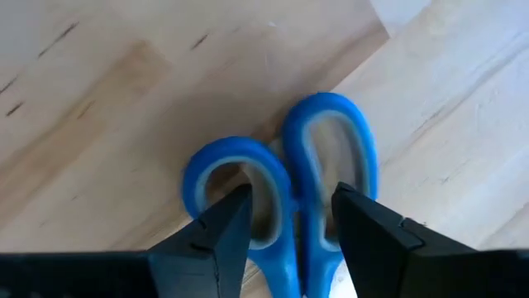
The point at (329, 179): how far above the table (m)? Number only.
0.000
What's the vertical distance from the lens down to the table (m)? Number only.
0.097
